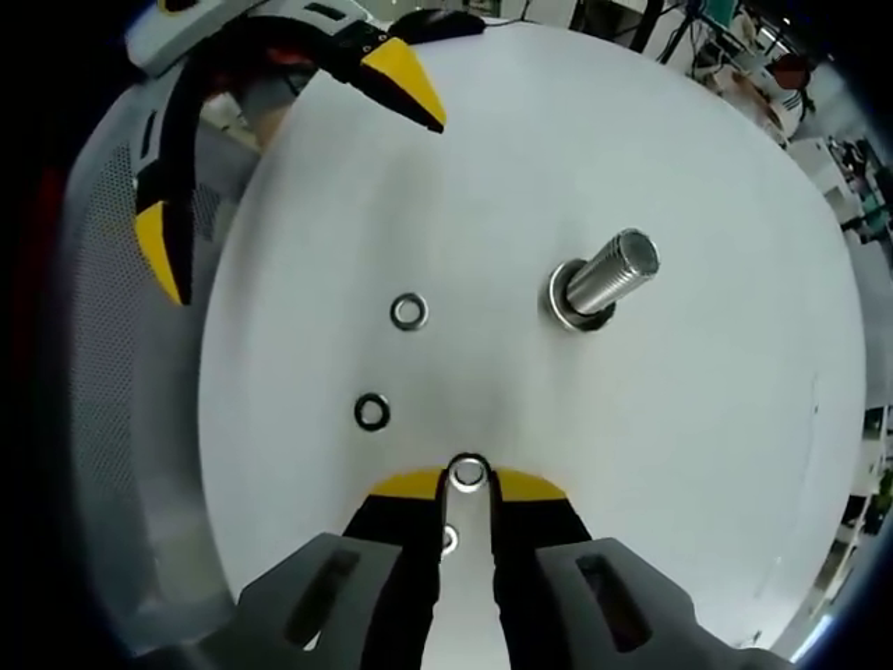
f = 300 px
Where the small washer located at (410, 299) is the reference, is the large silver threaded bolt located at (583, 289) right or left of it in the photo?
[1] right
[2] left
1
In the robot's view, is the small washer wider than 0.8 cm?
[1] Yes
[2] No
1
